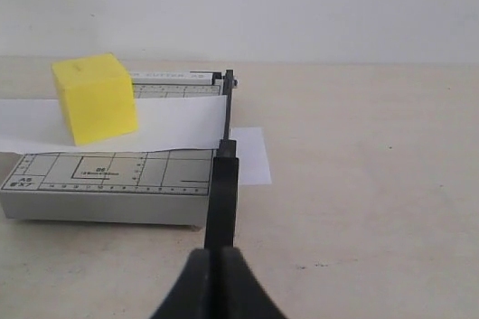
the yellow cube @ column 95, row 91 how wide
In centimeters, please. Tell me briefly. Approximately 6.5 cm.
What distance is the yellow cube @ column 95, row 91 from the camera at in centimeters? Answer in a sentence. Its depth is about 40.0 cm.
How far do you reckon the yellow cube @ column 95, row 91 is from the white paper @ column 253, row 168 in centimeters? Tell me briefly. About 17.0 cm.
depth from camera for the white paper @ column 253, row 168
In centimeters, please. Tell me briefly. Estimated at 45.1 cm.
